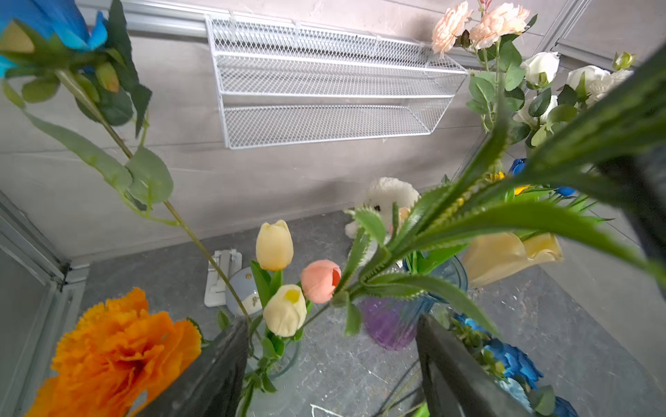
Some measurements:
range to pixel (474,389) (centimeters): 6
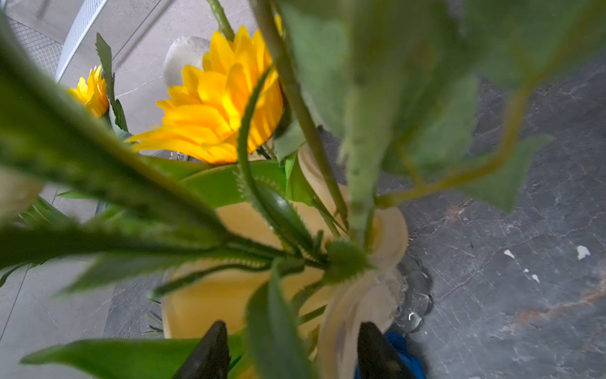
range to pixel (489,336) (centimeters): 24
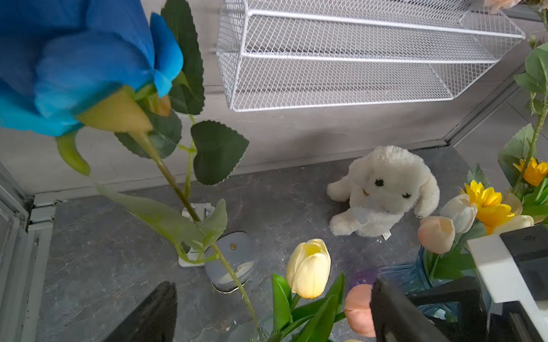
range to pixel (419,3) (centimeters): 40
